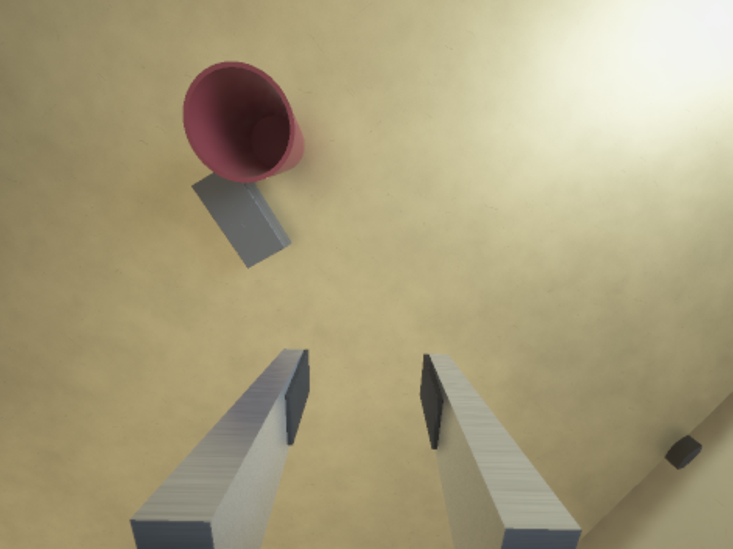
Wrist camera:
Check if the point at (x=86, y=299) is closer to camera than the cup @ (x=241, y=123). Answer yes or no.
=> no
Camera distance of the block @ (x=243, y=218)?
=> The camera sees the block @ (x=243, y=218) at a depth of 27 centimetres.
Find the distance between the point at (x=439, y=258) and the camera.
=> The distance from the camera to the point at (x=439, y=258) comes out to 31 centimetres.
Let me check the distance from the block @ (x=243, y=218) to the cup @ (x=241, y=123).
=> A straight line from the block @ (x=243, y=218) to the cup @ (x=241, y=123) would be 8 centimetres long.
